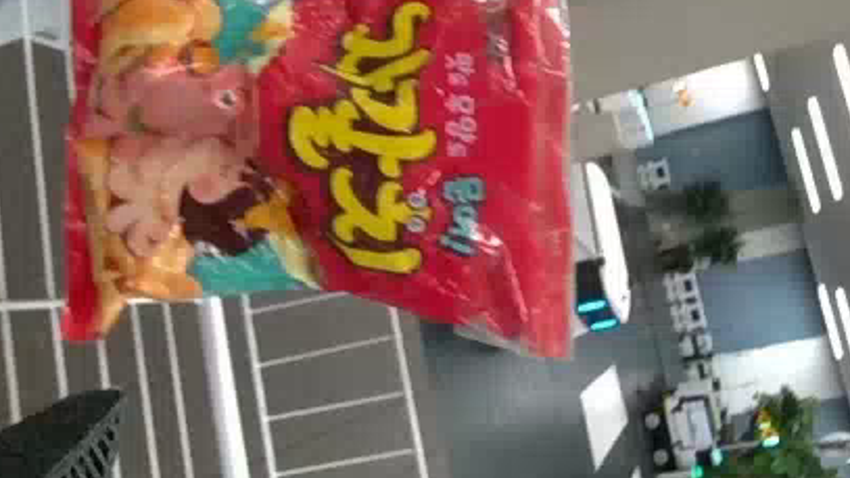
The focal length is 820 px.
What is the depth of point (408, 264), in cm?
31.1
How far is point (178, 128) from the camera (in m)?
0.32
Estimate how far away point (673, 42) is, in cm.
177.9
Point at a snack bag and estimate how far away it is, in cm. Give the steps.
Position in the image: (362, 142)
Endpoints: (69, 147), (567, 147)
Size in pixels = 567 − 69 = 498 px
Actual size ≈ 20.0 cm
Distance = focal length × actual size / size in pixels = 820 × 20.0 / 498 = 32.9 cm
